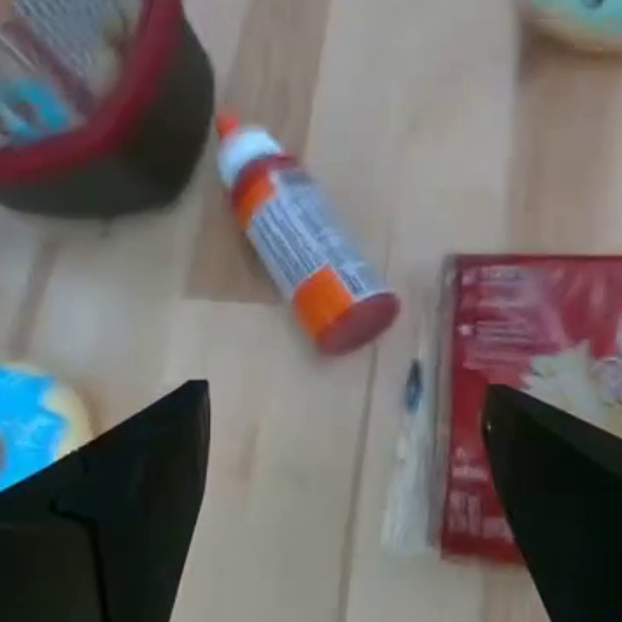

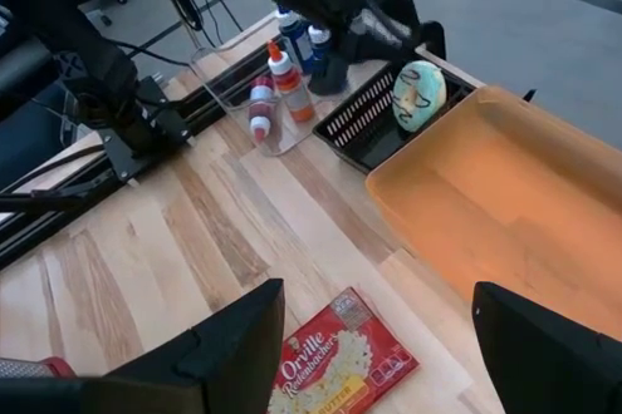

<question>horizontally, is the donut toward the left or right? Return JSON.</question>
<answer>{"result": "right"}</answer>
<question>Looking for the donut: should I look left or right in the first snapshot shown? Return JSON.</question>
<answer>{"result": "left"}</answer>
